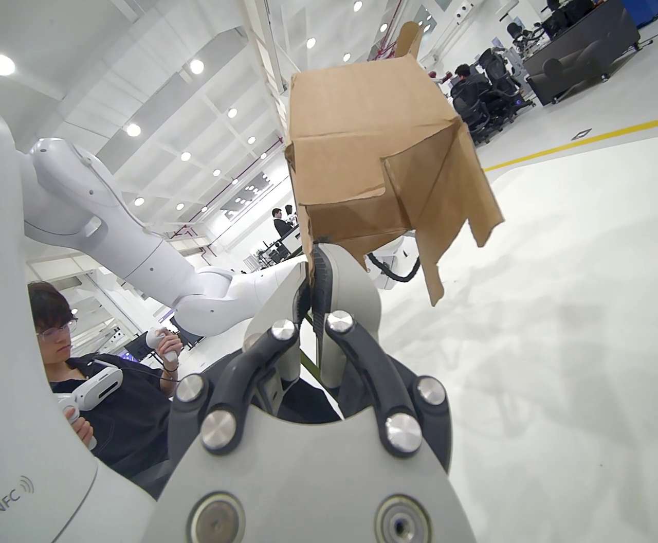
Q1. how far away is pixel (205,219) from the camera in this shot
No need to be exact.
A1. 6.4 metres

Q2. what's the real distance pixel (206,102) to pixel (205,219)
No need to be exact.
A2. 2.8 metres

Q3. please estimate depth for pixel (511,22)
No need to be exact.
A3. 3.2 metres

Q4. Let me know the depth of pixel (60,47). No need to be exact.
A4. 2.4 metres

Q5. Find the distance between pixel (206,102) and the camera. No need to be exact.
A5. 4.4 metres

Q6. Guess how far pixel (432,46) is from the lens. No need to be exact.
A6. 4.9 metres

Q7. Estimate the true distance between pixel (511,22) and pixel (60,47). No need to be exact.
A7. 6.0 metres

